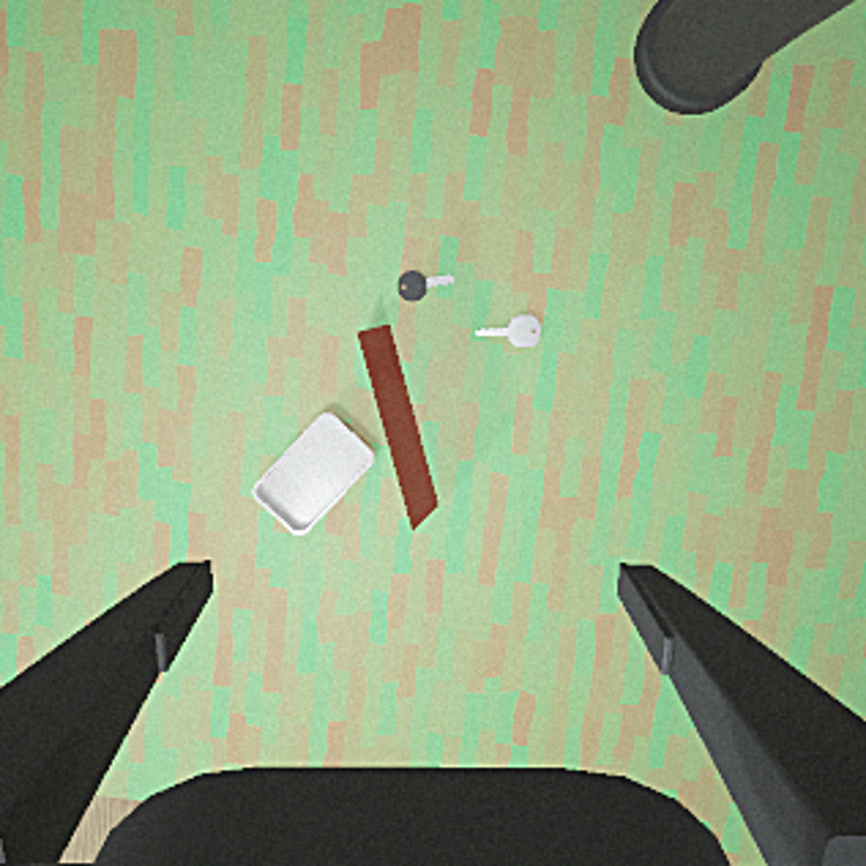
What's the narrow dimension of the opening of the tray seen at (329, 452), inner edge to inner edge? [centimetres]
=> 5.3 centimetres.
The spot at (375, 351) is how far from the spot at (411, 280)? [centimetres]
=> 6.6 centimetres.
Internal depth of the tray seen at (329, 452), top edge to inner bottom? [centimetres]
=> 1.2 centimetres.
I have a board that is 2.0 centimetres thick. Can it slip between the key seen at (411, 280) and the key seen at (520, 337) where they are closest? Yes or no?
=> Yes.
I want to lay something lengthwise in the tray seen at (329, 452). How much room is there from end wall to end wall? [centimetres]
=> 9.1 centimetres.
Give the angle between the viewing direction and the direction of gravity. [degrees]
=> 11 degrees.
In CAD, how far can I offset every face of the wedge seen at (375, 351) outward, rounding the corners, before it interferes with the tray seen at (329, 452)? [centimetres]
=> 1.9 centimetres.
